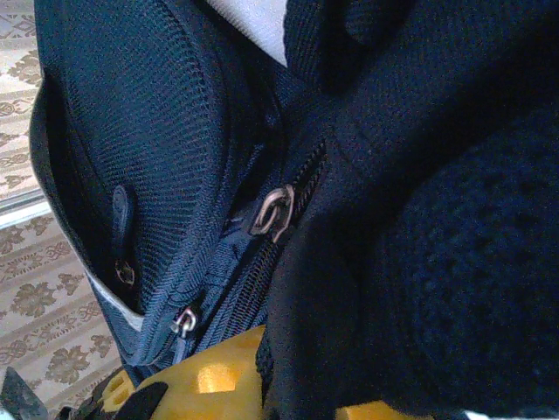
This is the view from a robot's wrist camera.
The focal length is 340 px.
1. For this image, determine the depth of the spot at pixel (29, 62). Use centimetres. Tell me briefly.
Around 42.0 cm.
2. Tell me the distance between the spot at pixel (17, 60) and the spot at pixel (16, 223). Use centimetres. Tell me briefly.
~40.0 cm
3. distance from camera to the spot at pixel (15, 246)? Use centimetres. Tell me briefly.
About 66.6 cm from the camera.
